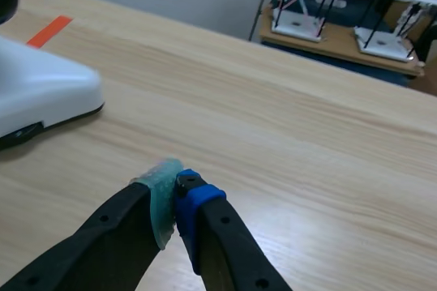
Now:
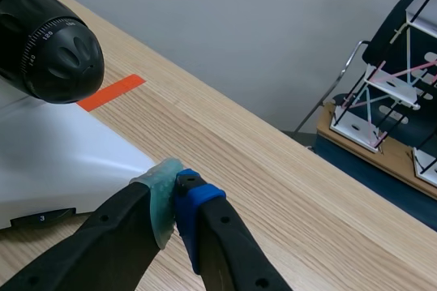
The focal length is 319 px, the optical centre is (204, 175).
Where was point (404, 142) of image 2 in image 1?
[345, 24]
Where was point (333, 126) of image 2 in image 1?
[274, 28]
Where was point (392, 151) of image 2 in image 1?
[333, 36]
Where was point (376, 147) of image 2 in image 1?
[318, 36]
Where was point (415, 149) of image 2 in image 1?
[356, 28]
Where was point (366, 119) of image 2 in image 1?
[302, 12]
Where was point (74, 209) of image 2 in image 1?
[42, 123]
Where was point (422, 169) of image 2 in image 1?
[365, 43]
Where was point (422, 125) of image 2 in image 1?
[358, 3]
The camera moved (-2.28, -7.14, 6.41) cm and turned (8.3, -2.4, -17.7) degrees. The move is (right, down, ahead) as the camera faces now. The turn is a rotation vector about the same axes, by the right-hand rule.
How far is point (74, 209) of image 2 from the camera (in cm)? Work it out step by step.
In image 1: (42, 123)
Lens distortion: small
With the camera's turn undone = (42, 123) rotated by (-8.3, 2.4, 17.7) degrees = (77, 127)
Shift in y = 127 − 209 = -82 px
Pixels from centre = 127 − 175 = -48 px
Depth = (focal length × move down − pixels from centre × move ahead) / shift = (319 × (-7.14) − (-48) × 6.41) / (-82) = (-2277.66 − (-307.68)) / (-82) = -1969.98 / (-82) = 24.0 cm
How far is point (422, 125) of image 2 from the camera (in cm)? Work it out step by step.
In image 1: (358, 3)
Lens distortion: small
With the camera's turn undone = (358, 3) rotated by (-8.3, 2.4, 17.7) degrees = (403, 109)
Shift in x = 403 − 422 = -19 px
Pixels from centre = 403 − 204 = 199 px
Depth = (focal length × move right − pixels from centre × move ahead) / shift = (319 × (-2.28) − 199 × 6.41) / (-19) = (-727.32 − 1275.59) / (-19) = -2002.91 / (-19) = 105.4 cm
